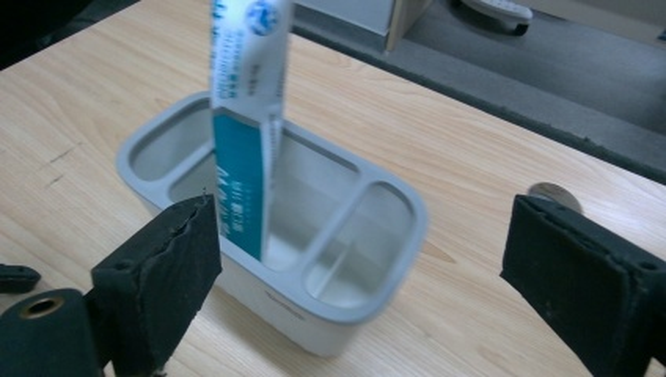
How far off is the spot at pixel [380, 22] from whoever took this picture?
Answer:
Approximately 137.2 cm.
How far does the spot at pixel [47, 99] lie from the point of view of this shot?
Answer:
Approximately 34.0 cm.
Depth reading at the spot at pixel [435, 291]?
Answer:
Estimated at 25.6 cm.
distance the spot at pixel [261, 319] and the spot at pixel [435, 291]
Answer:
Close to 12.9 cm.
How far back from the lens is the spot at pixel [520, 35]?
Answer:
Looks like 159.5 cm.
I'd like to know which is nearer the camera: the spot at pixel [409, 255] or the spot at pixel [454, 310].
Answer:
I'd say the spot at pixel [409, 255].
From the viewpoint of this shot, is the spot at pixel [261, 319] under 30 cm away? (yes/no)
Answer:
yes
